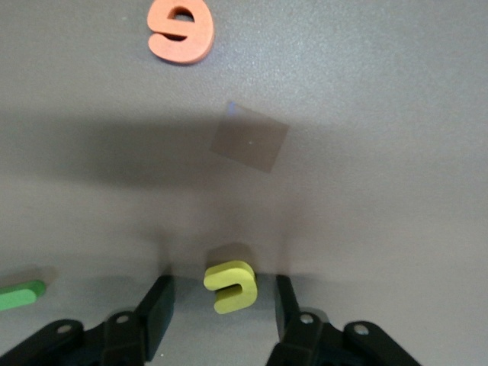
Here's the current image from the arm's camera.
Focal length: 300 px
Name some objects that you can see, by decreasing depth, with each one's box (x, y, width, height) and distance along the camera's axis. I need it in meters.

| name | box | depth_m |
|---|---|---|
| yellow foam letter | [204, 261, 54, 53] | 0.151 |
| green foam piece | [0, 281, 46, 30] | 0.143 |
| orange foam letter | [147, 0, 67, 64] | 0.120 |

